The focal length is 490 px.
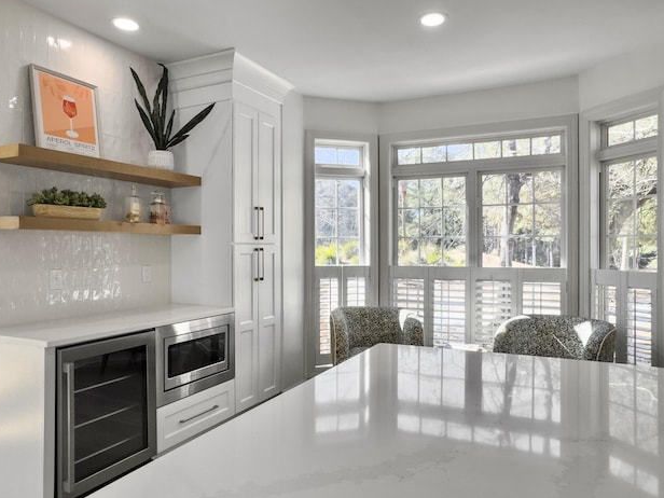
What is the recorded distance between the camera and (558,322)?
3.67 metres

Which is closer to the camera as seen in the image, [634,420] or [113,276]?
[634,420]

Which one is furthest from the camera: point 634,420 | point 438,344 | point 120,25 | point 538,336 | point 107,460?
point 438,344

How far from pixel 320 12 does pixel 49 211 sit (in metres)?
1.83

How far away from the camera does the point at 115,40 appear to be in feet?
10.3

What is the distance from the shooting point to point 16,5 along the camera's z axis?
260 cm

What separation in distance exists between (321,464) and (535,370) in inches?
35.9

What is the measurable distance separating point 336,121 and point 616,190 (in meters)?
2.39

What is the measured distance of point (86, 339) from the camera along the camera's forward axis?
2.28 m

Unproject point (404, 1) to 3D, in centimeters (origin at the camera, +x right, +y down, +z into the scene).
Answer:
(40, -136, 271)

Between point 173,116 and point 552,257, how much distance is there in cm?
324

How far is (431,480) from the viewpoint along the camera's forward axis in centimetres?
79

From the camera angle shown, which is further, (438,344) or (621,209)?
(438,344)

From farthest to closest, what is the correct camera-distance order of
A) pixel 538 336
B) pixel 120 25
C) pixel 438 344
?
pixel 438 344, pixel 538 336, pixel 120 25

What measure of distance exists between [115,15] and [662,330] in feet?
13.0

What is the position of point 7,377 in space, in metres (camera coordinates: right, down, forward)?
(-1.48, 0.59, 2.23)

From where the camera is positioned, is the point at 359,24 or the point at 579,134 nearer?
the point at 359,24

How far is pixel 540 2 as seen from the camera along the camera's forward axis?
2.73m

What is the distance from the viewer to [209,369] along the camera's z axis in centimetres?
315

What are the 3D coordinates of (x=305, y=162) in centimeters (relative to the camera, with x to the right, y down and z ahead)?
(-24, -79, 448)

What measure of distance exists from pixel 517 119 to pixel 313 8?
2.23m

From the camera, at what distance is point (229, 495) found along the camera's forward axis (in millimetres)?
735

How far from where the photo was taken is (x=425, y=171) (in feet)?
15.1
